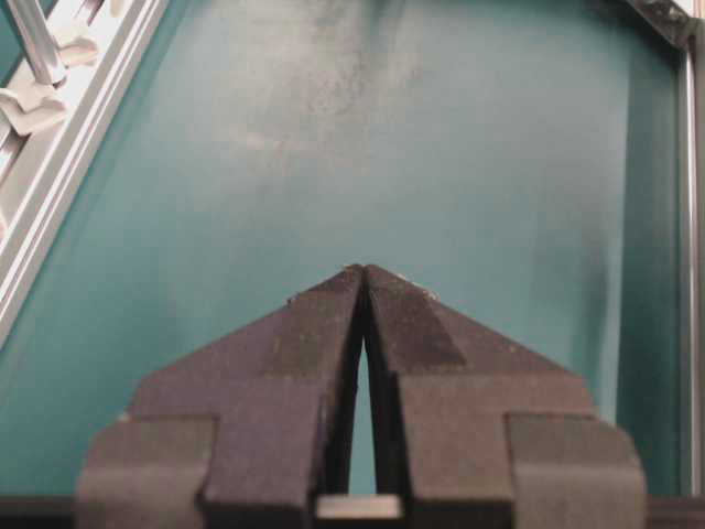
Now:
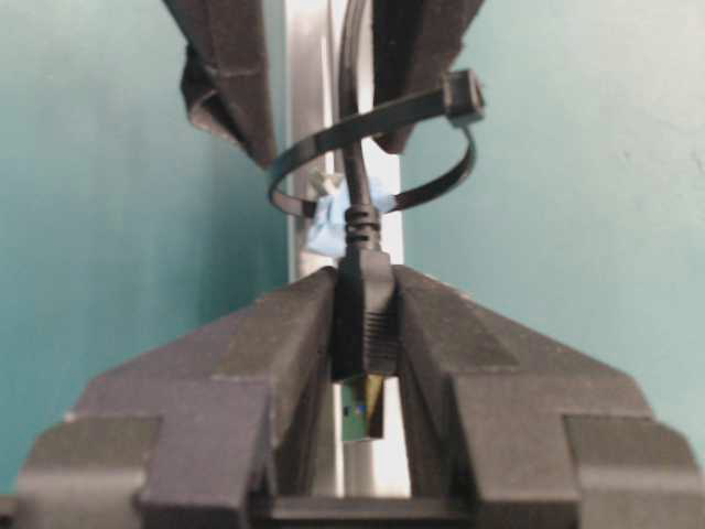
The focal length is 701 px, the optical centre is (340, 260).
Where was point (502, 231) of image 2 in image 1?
out of view
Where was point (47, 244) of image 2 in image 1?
[495, 312]
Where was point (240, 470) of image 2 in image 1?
on the gripper
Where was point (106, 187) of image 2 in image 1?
[540, 282]
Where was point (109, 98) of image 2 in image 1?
[547, 221]
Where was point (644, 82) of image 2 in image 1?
out of view
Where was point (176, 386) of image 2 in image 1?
on the gripper
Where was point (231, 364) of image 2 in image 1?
on the gripper
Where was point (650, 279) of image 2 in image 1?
out of view
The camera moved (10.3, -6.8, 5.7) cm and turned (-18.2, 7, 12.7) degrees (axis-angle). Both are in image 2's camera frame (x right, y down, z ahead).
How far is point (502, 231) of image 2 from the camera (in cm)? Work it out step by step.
In image 1: out of view, so can't triangulate
Depth by eye ≈ 21.6 cm
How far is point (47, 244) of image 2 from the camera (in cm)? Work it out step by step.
In image 1: (495, 312)
Lens distortion: small
Corrected for the turn = (495, 312) rotated by (18.2, -7, -12.7) degrees = (393, 62)
Shift in x = 393 - 47 = 346 px
Pixels from centre = 393 - 340 = 53 px
Depth = (focal length · move right - pixels from centre · move ahead) / shift = (701 · 10.3 - 53 · 5.7) / 346 = (7220.3 - 302.1) / 346 = 6918.2 / 346 = 20.0 cm
